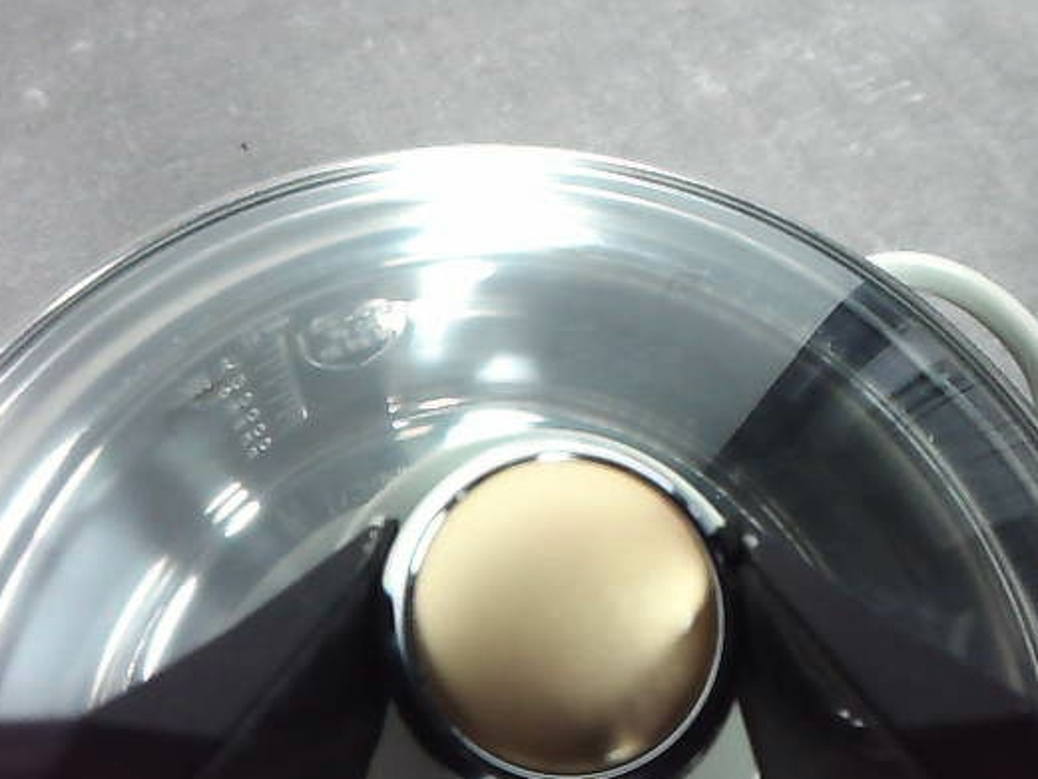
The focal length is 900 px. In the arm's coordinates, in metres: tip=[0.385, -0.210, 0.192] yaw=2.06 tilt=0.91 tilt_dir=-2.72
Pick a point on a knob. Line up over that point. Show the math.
Knob: at (562, 612)
Going straight down, the gripper lands at: (558, 546)
Gap right in the image ≈ -0.001 m
Gap up in the image ≈ -0.015 m
Image right, in the arm's axes = (cos(yaw), sin(yaw)) = (cos(2.06), sin(2.06)) = (-0.470, 0.883)
Image up, in the arm's axes = (-sin(yaw), cos(yaw)) = (-0.883, -0.470)
Move = gap right · image right + gap up · image up = -0.001 · (-0.470, 0.883) + (-0.015) · (-0.883, -0.470) = (0.014, 0.006) m
New position = tip + move = (0.385, -0.210) + (0.014, 0.006) = (0.399, -0.204) m
Length of the move = √(0.014² + 0.006²) = 0.015 m
Lined up already (within 0.02 m)? 0.015 < 0.02, so yes
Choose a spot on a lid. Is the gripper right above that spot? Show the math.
Lid: at (208, 385)
Going straight down, the gripper lands at: (558, 546)
Gap right in the image ≈ -0.075 m
Gap up in the image ≈ 0.058 m
Image right, in the arm's axes = (cos(yaw), sin(yaw)) = (cos(2.06), sin(2.06)) = (-0.470, 0.883)
Image up, in the arm's axes = (-sin(yaw), cos(yaw)) = (-0.883, -0.470)
Move = gap right · image right + gap up · image up = -0.075 · (-0.470, 0.883) + 0.058 · (-0.883, -0.470) = (-0.016, -0.093) m
New position = tip + move = (0.385, -0.210) + (-0.016, -0.093) = (0.369, -0.303) m
Length of the move = √((-0.016)² + (-0.093)²) = 0.094 m
Lined up (within 0.02 m)? 0.094 ≥ 0.02, so no
